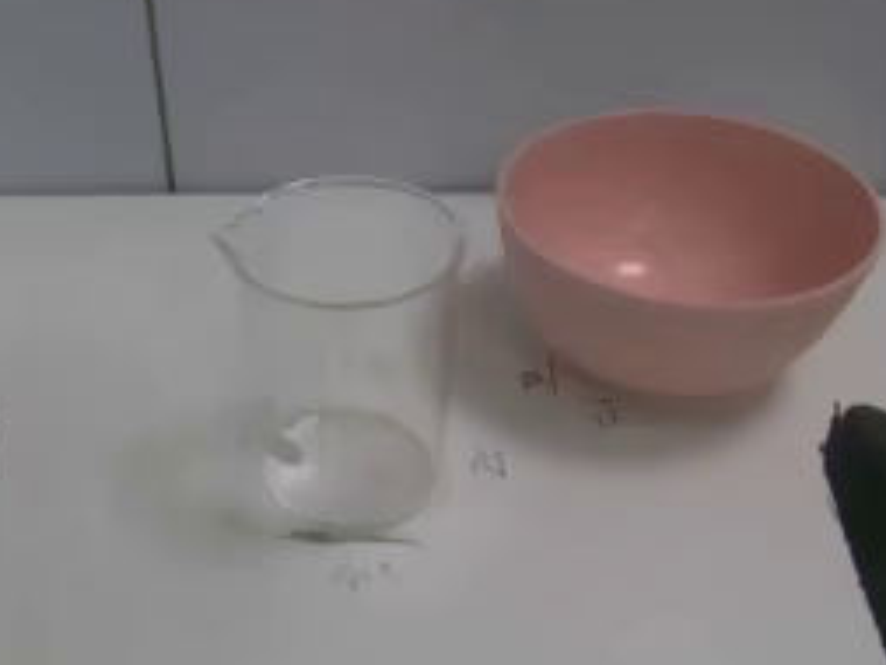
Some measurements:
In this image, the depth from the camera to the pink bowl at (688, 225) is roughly 0.505 meters.
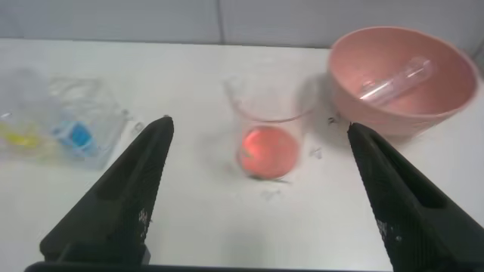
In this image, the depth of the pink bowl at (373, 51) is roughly 0.321 meters.
